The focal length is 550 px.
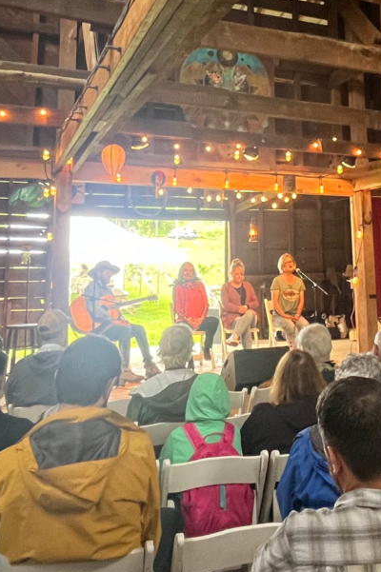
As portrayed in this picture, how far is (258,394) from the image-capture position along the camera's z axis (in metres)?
4.17

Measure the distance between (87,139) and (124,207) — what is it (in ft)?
13.6

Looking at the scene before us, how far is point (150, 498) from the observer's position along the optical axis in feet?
6.33

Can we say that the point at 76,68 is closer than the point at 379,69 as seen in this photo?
No

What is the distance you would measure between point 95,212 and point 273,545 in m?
8.91

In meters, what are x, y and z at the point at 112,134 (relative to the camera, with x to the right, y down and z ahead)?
(-0.85, -1.68, 5.90)

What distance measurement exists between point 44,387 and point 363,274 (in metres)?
6.50

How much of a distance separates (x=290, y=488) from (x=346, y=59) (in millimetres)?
3565

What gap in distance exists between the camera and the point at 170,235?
417 inches

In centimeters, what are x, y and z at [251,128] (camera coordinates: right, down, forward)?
(89, -229, 761)

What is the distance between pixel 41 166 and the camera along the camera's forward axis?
26.2ft

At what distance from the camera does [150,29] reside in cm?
268

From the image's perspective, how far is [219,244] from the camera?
11.6m

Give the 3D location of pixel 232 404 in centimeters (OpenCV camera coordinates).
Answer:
(32, 82, 420)

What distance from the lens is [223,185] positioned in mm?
8921

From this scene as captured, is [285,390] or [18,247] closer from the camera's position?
[285,390]

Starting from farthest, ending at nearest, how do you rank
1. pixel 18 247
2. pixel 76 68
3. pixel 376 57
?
pixel 18 247 > pixel 76 68 > pixel 376 57

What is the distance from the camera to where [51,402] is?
4010 mm

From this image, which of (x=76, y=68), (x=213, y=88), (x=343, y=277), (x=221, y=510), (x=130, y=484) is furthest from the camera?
(x=343, y=277)

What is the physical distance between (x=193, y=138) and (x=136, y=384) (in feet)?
11.2

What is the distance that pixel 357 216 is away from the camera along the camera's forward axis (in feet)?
30.3

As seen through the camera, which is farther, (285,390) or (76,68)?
(76,68)

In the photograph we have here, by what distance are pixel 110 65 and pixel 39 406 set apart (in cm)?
233
